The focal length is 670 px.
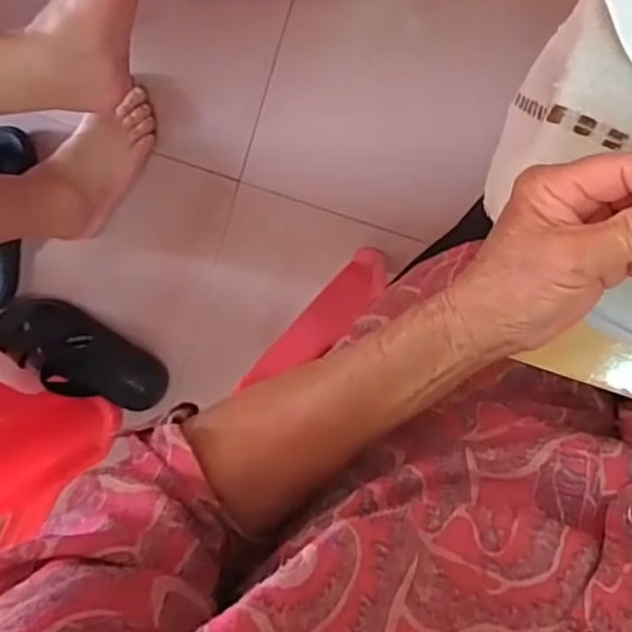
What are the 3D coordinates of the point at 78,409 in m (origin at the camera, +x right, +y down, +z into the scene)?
(-0.305, 0.113, 0.953)

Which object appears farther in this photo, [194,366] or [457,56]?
[194,366]

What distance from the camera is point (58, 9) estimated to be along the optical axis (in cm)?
58.7

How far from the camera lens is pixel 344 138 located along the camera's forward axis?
89.0cm

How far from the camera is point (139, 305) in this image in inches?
37.42

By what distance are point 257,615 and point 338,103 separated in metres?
0.74

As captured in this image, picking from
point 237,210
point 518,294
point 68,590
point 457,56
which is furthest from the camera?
point 237,210

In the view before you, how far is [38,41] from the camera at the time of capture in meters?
0.62

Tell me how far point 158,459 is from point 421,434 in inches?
5.78

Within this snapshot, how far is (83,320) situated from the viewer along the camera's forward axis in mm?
963

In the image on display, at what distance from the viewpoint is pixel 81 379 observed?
96.7 cm

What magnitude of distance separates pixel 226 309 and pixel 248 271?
2.35 inches

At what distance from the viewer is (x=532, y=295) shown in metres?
0.30

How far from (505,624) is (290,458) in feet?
0.43

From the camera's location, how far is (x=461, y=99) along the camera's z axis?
840 mm

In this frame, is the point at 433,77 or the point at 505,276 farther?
the point at 433,77

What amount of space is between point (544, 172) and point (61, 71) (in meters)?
0.49

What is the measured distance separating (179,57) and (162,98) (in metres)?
0.06

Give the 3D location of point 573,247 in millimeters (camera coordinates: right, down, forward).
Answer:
(118, -31, 291)

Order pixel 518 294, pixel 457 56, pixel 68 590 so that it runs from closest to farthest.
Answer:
pixel 68 590 → pixel 518 294 → pixel 457 56

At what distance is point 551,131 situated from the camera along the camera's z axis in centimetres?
35.4

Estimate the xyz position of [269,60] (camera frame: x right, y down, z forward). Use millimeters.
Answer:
(-61, -344, 864)

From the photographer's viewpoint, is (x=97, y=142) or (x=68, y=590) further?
(x=97, y=142)
